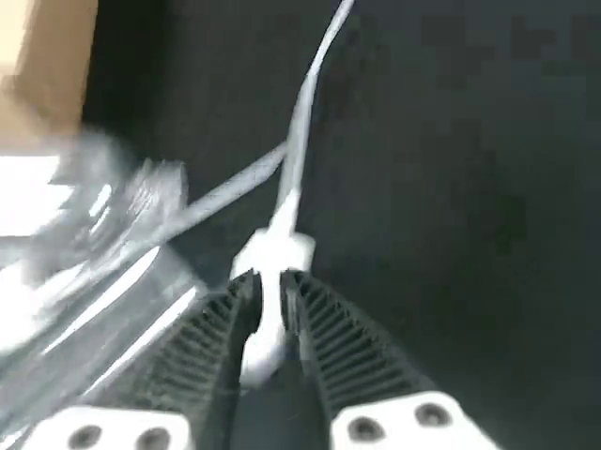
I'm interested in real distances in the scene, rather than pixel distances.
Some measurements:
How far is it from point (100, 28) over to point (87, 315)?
4.9 in.
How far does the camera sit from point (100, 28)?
7.4 in.
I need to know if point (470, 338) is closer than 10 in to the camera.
Yes.
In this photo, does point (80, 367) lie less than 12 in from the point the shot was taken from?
Yes.
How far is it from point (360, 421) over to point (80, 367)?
4.3 in.
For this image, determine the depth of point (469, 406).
6.5 in.
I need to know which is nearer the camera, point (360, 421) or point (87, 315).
Point (360, 421).
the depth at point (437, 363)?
6.6 in.
